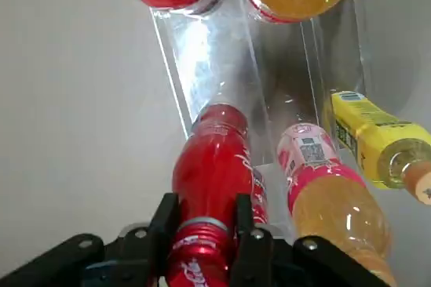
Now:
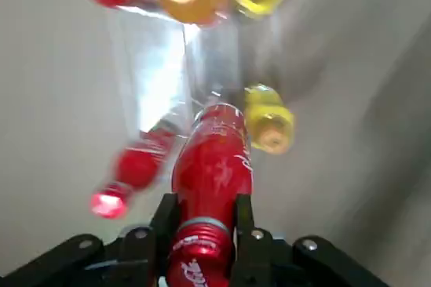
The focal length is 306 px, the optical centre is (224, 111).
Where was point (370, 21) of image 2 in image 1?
out of view
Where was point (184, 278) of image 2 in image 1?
moved
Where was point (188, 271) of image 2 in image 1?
moved
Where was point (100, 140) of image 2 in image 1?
[142, 186]
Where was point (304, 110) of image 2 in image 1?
[402, 117]
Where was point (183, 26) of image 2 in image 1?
[233, 29]
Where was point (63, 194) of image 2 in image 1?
hidden
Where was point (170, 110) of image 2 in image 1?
hidden
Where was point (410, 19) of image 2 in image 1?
out of view
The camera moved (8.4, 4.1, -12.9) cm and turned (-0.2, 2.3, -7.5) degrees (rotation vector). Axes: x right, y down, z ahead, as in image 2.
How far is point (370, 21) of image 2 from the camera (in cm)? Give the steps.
Match in image 1: out of view, so can't triangulate
Depth ≈ 52.7 cm
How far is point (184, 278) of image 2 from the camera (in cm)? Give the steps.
Match in image 1: it moved, so can't triangulate
Depth ≈ 11.7 cm
